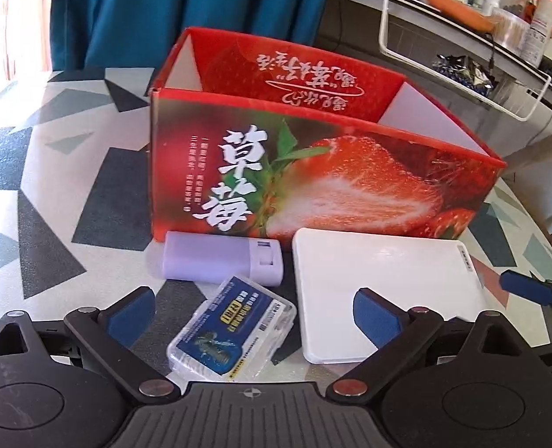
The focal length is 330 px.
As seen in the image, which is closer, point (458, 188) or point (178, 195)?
point (178, 195)

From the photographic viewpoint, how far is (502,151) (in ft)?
3.333

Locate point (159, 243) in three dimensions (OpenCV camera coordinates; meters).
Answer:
(-0.094, 0.016, 0.254)

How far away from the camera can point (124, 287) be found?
0.216 m

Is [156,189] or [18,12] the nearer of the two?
[156,189]

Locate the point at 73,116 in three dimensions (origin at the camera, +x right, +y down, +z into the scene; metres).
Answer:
(-0.269, -0.142, 0.361)

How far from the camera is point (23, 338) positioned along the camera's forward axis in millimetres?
65

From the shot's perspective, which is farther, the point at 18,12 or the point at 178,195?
the point at 18,12

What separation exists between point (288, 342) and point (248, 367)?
0.173 ft

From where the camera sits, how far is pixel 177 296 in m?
0.224

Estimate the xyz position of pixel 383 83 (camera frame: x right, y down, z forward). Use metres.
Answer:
(0.150, -0.191, 0.407)

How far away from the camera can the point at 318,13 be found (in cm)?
46.2

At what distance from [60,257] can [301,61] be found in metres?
0.346

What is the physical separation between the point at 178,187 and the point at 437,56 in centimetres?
63.6

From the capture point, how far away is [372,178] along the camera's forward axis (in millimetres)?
237

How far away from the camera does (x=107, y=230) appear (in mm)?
249

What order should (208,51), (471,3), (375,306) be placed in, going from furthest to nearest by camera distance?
1. (471,3)
2. (208,51)
3. (375,306)

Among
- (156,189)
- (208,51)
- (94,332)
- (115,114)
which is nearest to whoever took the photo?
(94,332)

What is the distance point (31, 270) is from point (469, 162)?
36.2 cm

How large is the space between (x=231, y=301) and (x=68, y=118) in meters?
0.345

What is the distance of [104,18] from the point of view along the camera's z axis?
40.3 cm

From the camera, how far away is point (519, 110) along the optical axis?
880mm

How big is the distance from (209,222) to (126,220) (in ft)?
0.260
